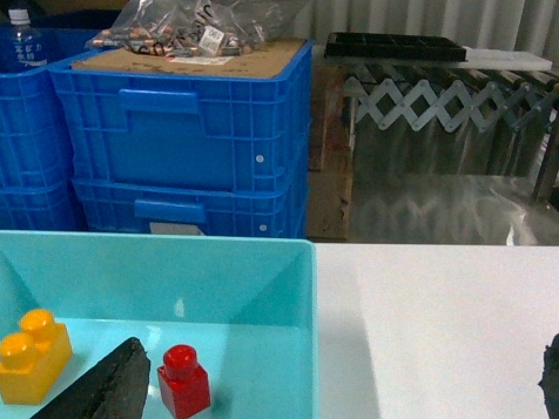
the yellow brick near (33, 355)/point (143, 171) farther from lens ... Point (143, 171)
closer one (point (15, 130), point (34, 45)) ... Point (15, 130)
point (553, 169) or the red block near (182, 383) farther away ... Point (553, 169)
point (398, 383) depth estimate ... 41.7 centimetres
viewer distance to point (436, 400) ... 40.1 centimetres
point (68, 188) depth value ... 71.2 centimetres
point (398, 383) to the red block near (182, 383) dist ... 19.2 centimetres
